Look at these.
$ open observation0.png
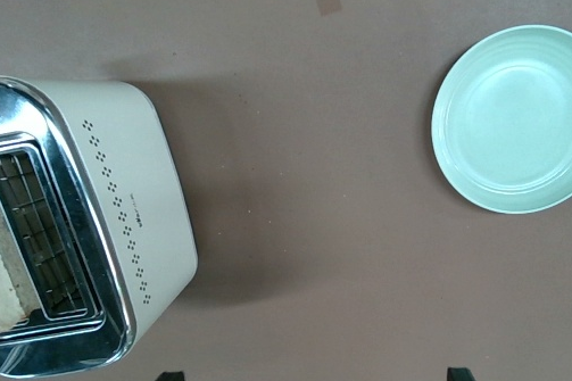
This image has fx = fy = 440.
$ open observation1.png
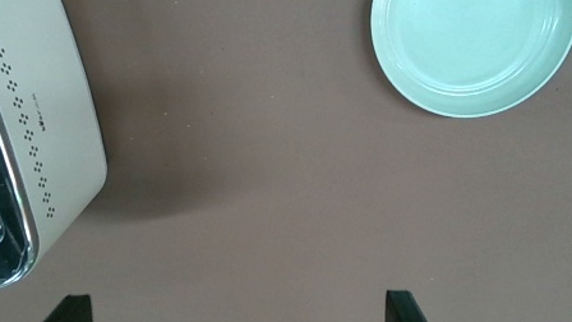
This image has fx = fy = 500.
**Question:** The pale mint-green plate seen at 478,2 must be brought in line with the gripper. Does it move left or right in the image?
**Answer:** left

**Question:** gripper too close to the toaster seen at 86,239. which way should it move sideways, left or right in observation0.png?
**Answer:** right

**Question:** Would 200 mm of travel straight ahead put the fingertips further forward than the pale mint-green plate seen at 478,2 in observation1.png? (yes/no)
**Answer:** no

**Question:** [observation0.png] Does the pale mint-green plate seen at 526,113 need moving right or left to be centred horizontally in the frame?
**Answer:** left

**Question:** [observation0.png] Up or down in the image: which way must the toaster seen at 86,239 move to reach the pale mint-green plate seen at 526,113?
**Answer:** up

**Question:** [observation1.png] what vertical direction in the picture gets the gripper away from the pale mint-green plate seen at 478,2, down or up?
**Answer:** down

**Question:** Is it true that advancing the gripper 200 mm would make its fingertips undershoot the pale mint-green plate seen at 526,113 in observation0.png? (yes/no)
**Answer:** yes

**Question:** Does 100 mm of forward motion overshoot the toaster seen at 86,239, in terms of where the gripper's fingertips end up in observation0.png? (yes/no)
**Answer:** no

